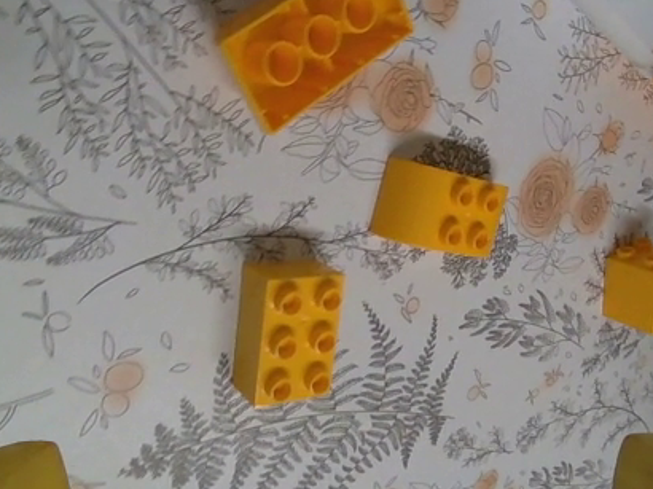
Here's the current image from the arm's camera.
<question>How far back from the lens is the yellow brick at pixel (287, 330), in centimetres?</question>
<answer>21.6</answer>
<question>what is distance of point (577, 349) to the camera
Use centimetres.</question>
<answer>35.9</answer>
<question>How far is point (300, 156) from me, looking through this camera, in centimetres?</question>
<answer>22.3</answer>
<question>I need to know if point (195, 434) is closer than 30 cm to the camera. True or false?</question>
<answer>true</answer>
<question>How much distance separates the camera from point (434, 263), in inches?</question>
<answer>10.8</answer>
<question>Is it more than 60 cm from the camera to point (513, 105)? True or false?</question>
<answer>false</answer>
